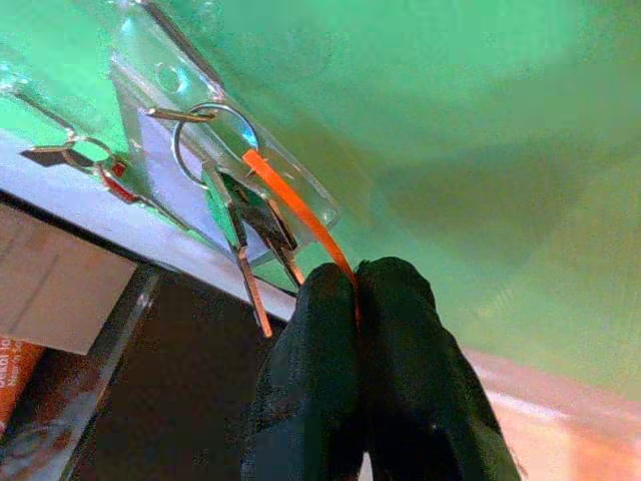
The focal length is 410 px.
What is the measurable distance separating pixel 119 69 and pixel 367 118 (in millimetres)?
64

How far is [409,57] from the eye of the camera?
0.072 metres

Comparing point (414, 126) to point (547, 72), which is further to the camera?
point (414, 126)

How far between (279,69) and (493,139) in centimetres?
4.6

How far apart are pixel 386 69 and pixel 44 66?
122mm

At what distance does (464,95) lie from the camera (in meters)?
0.075

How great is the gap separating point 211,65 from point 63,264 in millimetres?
639

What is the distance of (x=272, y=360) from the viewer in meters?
0.069

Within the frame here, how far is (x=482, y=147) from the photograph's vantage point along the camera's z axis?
8.5 centimetres

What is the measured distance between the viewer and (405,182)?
0.345ft

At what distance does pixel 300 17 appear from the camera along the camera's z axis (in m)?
0.072

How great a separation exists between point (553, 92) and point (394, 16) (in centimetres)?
3.0

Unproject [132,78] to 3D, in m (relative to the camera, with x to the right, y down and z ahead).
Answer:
(-0.046, -0.039, 0.099)

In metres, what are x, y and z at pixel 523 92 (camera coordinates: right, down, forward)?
(0.035, -0.025, 0.070)

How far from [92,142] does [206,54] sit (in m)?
0.117

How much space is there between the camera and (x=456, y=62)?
0.229 feet

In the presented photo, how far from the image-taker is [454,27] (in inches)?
2.52

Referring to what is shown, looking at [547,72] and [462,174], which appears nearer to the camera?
[547,72]

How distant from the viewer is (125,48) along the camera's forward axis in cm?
9.4

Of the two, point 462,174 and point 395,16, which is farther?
point 462,174

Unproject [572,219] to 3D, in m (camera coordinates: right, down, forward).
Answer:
(0.059, -0.004, 0.096)
